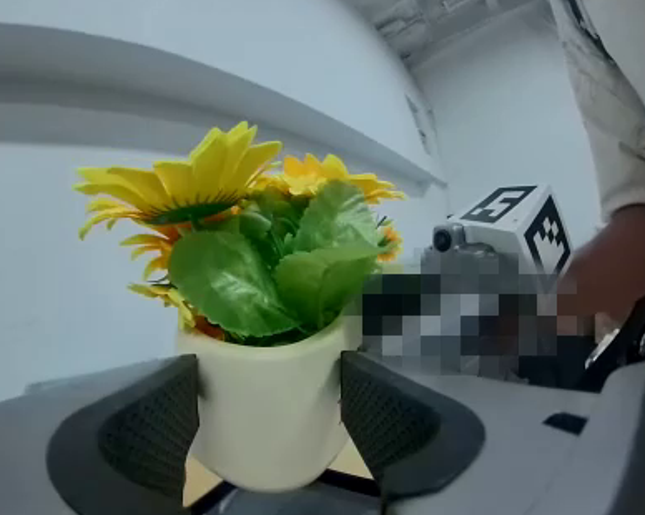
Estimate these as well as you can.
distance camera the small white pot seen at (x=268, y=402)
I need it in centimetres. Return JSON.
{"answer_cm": 9.5}
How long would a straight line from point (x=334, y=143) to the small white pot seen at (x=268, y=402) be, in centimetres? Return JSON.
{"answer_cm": 107.6}
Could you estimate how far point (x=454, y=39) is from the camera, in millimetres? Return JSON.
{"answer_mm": 2204}
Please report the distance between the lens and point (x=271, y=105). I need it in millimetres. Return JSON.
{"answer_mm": 620}
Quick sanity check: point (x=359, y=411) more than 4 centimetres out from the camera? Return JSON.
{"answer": true}
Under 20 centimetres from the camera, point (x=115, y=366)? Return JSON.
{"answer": false}
